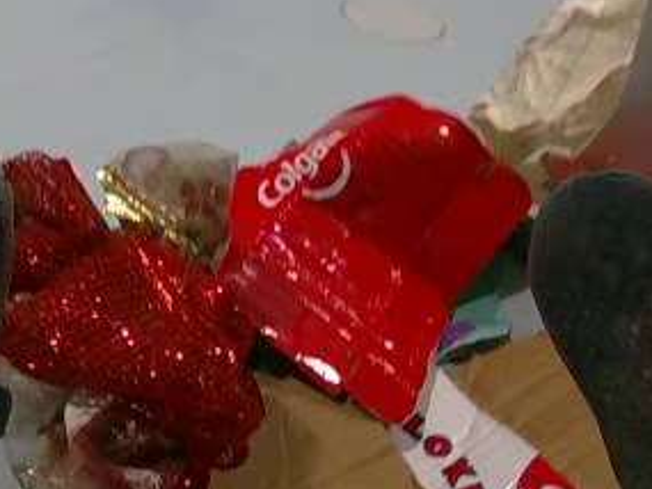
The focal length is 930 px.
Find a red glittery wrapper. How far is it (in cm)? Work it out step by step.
Position in the image: (117, 321)
Edges: (19, 156), (207, 480)
Apparent span = √((207 - 19)² + (480 - 156)²) = 375 px
Physical span ≈ 7.3 cm
Depth = focal length · physical span / apparent span = 930 · 7.3 / 375 = 18.1 cm
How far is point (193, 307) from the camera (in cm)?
17.3
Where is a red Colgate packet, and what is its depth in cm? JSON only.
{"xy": [367, 229], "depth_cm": 24.6}
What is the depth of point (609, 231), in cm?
8.9
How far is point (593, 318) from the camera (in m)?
0.090
